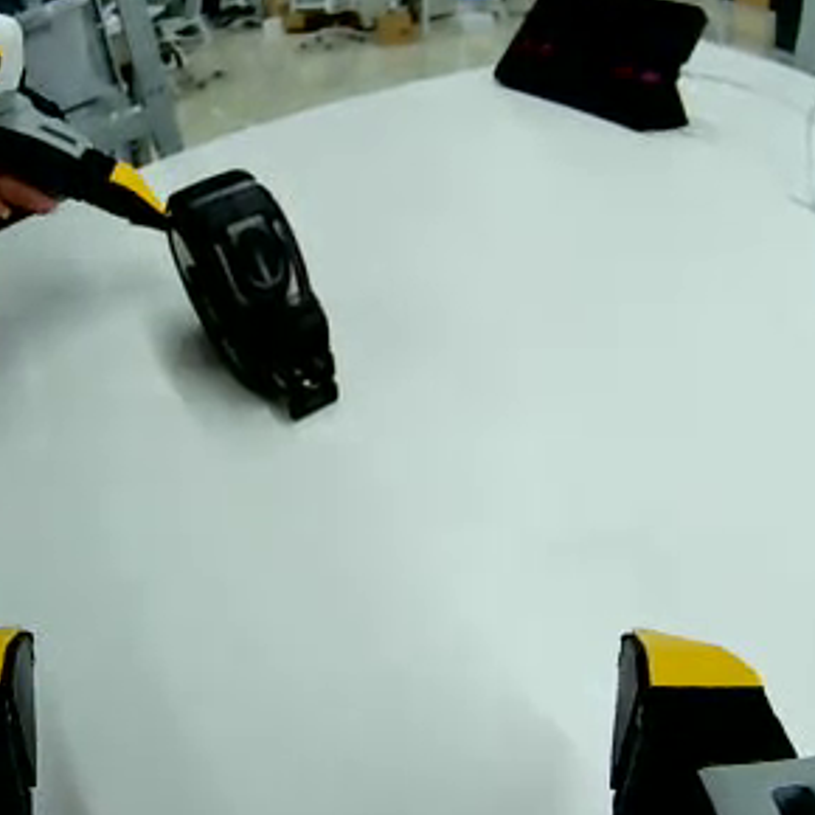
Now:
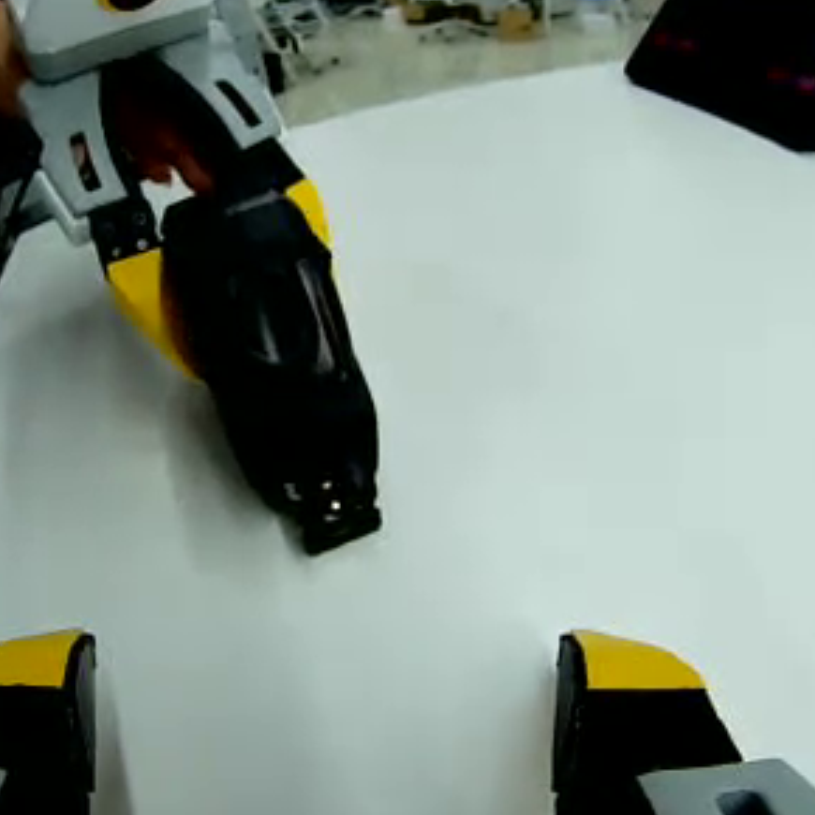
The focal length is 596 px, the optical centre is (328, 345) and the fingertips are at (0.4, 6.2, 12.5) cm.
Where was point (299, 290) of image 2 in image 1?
[276, 237]
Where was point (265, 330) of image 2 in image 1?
[261, 264]
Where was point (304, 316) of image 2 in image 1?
[283, 252]
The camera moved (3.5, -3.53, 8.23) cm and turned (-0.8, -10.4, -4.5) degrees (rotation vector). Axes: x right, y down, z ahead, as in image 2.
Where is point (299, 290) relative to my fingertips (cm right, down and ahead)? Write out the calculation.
In image 1: (276, 237)
Lens distortion: small
Without the rotation = (276, 237) rotated by (0.8, 10.4, 4.5) degrees = (393, 229)
Shift in x = 393 − 299 = 94 px
Pixels from centre = 393 − 328 = 65 px
Depth = (focal length × move right − pixels from centre × move ahead) ÷ shift = (596 × 3.5 − 65 × 8.23) ÷ 94 = (2086 − 534.95) ÷ 94 = 1551.05 ÷ 94 = 16.5 cm
Right of the camera = (x − centre x) × depth ÷ focal length = (299 − 328) × 16.5 ÷ 596 = -0.8 cm
Down from the camera = (y − centre y) × depth ÷ focal length = (290 − 345) × 16.5 ÷ 596 = -1.5 cm
From the fingertips = (right, down, depth) − fingertips = (-0.8, -1.5, 16.5) − (0.4, 6.2, 12.5) = (-1.2, -7.7, 4.0) cm
Is that point where the fingertips would close? no
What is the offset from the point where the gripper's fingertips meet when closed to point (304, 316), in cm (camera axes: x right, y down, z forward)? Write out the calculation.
In image 1: (283, 252)
Lens distortion: small
Without the rotation = (283, 252) rotated by (0.8, 10.4, 4.5) degrees = (399, 244)
Shift in x = 399 − 304 = 95 px
Pixels from centre = 399 − 328 = 71 px
Depth = (focal length × move right − pixels from centre × move ahead) ÷ shift = (596 × 3.5 − 71 × 8.23) ÷ 95 = (2086 − 584.33) ÷ 95 = 1501.67 ÷ 95 = 15.8 cm
Right of the camera = (x − centre x) × depth ÷ focal length = (304 − 328) × 15.8 ÷ 596 = -0.6 cm
Down from the camera = (y − centre y) × depth ÷ focal length = (316 − 345) × 15.8 ÷ 596 = -0.8 cm
From the fingertips = (right, down, depth) − fingertips = (-0.6, -0.8, 15.8) − (0.4, 6.2, 12.5) = (-1.0, -7.0, 3.3) cm
Is that point where the fingertips would close? no
